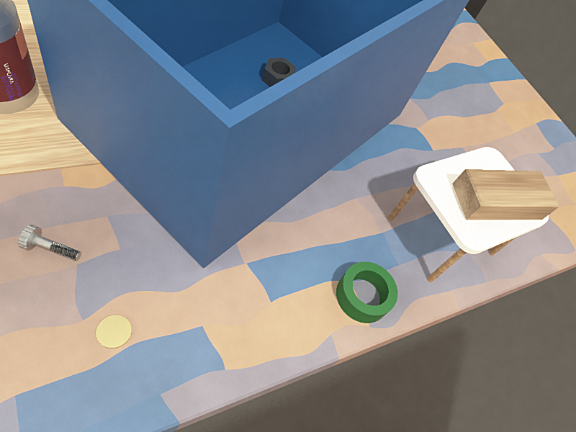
Which one is deeper in the image, the surface at (227,56) or the coin at (114,331)? Answer in a sentence.
Of the coin at (114,331) and the surface at (227,56), the one sitting further away is the surface at (227,56).
what's the gap in depth from the surface at (192,107) to the nut at (278,68)
Report lengths in cm. Answer in a sentence.
The depth of the nut at (278,68) exceeds that of the surface at (192,107) by 26.2 centimeters.
At what distance from the camera does the block at (504,195) appear (cm)? Answer in a sentence.
The block at (504,195) lies at roughly 37.3 centimeters from the camera.
What distance is there between the coin at (114,331) and the nut at (278,68) (cm)? Answer in a sentence.
Going straight from the coin at (114,331) to the nut at (278,68) covers 32.8 centimeters.
